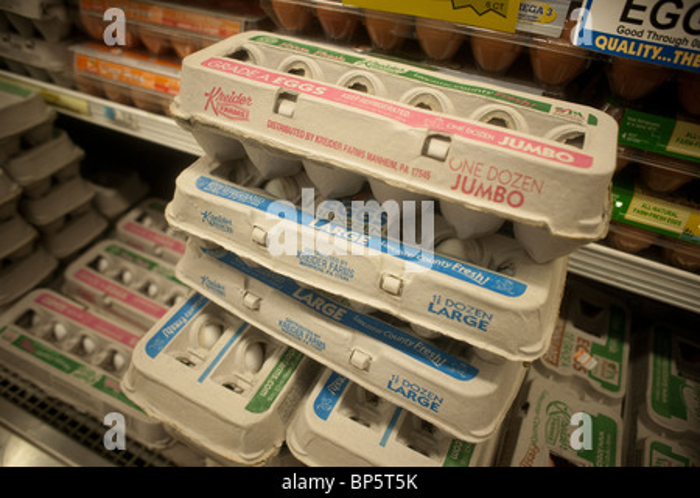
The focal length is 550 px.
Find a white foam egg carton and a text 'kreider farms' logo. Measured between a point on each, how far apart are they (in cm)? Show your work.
White foam egg carton: pixel (417, 125), depth ≈ 36.7 cm
Text 'kreider farms' logo: pixel (227, 103), depth ≈ 41.2 cm
Offset in the image plane ≈ 13.9 cm
Depth offset = 41.2 − 36.7 = 4.5 cm
Total distance = √(offset in the image plane² + depth offset²) = √(13.9² + 4.5²) = 14.6 cm
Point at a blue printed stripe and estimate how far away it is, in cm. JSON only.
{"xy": [367, 241], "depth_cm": 41.8}
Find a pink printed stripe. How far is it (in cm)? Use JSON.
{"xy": [405, 114], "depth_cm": 37.4}
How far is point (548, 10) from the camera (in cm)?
42.7
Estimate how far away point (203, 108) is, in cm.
42.3
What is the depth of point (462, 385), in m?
0.424
